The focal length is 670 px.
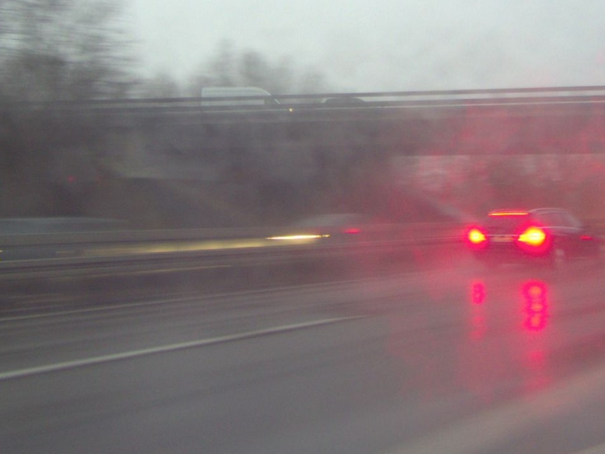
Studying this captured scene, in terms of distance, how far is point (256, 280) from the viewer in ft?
45.4

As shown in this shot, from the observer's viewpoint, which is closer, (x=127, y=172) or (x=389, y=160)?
(x=127, y=172)

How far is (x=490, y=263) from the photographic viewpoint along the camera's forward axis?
1555 centimetres

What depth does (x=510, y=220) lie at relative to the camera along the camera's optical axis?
1553 centimetres

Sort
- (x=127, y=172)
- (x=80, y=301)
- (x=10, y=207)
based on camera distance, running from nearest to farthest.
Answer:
1. (x=80, y=301)
2. (x=10, y=207)
3. (x=127, y=172)

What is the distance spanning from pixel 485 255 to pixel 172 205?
2378 centimetres

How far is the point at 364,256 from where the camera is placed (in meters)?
18.5

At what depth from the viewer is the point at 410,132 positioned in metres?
39.7

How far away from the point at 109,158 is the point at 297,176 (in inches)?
608

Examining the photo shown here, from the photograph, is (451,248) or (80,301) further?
(451,248)

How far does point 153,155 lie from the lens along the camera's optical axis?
39.8m

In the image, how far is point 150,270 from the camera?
13.1 meters

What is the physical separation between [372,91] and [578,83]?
11.0 meters

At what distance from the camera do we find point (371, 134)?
39879 millimetres

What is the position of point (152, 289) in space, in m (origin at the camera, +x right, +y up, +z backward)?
(-2.76, -1.11, -12.17)

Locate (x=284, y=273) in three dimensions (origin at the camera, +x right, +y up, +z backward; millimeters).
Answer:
(-428, -951, -14625)

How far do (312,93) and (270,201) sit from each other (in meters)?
7.57

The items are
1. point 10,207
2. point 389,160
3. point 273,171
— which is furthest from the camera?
point 389,160

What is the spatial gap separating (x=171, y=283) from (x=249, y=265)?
7.33 feet

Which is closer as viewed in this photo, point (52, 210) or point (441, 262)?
point (441, 262)

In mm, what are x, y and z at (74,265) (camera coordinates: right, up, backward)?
(-3954, -645, -11339)

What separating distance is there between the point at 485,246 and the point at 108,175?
25666 mm

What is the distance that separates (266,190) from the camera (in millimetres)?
44199
